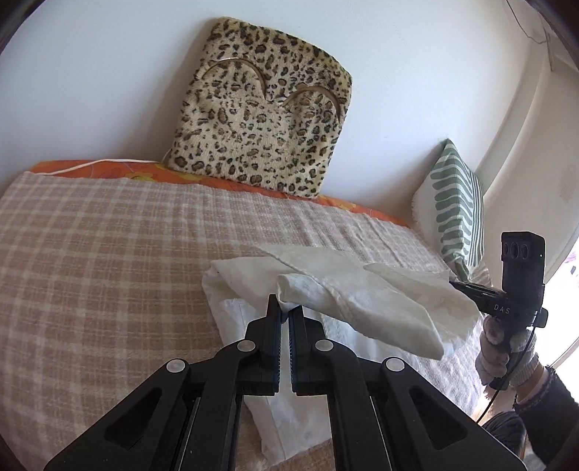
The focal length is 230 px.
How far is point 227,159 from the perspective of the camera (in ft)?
1.43

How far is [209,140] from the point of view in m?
0.41

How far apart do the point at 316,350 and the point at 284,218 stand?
364mm

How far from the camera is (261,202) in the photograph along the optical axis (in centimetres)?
43.9

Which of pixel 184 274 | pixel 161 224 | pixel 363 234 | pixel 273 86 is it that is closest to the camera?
pixel 184 274

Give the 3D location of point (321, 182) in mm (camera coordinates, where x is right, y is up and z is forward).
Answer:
(79, 130, 550)

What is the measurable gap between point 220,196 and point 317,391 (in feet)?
1.24

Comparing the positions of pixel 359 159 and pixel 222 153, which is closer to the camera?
pixel 222 153

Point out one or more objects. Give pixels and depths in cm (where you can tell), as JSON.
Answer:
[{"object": "small white shirt", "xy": [348, 296]}, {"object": "leopard-print cushion", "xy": [263, 122], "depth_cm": 43.8}, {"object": "checked bed cover", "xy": [104, 263], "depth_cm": 19.6}, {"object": "green striped pillow", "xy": [455, 203], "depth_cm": 72.0}]

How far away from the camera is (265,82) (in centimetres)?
39.9

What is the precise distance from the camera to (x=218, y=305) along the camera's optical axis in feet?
0.71

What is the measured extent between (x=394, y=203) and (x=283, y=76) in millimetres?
689

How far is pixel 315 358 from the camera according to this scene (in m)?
0.07

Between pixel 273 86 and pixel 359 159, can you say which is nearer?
pixel 273 86

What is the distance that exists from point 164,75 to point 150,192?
0.27 meters

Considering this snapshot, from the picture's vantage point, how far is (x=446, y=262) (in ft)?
2.31

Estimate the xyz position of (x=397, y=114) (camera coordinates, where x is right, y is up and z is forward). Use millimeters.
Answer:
(348, 390, 601)

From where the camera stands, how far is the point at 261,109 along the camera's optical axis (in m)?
0.42
